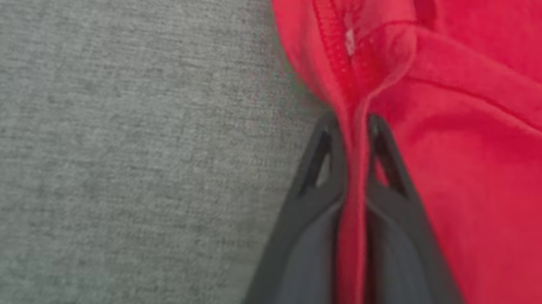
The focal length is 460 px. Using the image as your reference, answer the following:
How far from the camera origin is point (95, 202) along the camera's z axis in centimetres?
13.3

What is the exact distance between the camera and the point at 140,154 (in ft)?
0.45

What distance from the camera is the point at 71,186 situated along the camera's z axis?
0.13 m

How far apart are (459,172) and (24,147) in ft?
0.39

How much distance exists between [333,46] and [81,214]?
79 mm

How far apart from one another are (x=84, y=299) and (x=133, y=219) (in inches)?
0.83

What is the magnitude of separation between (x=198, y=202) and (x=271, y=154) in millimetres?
23

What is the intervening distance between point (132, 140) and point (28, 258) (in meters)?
0.04

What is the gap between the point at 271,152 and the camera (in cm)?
13.5

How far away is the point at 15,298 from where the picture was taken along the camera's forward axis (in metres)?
0.13

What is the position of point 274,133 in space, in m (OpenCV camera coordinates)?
(0.001, -0.006, 0.137)

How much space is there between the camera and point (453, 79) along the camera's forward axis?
0.419 feet

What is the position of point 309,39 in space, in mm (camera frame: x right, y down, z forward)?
(10, -31, 125)

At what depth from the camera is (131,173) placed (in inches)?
5.30

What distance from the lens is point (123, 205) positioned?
132 mm

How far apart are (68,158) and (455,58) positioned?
0.367 ft

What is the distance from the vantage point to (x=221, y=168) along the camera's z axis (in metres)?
0.13

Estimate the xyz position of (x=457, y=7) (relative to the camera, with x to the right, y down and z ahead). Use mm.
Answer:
(64, -50, 147)
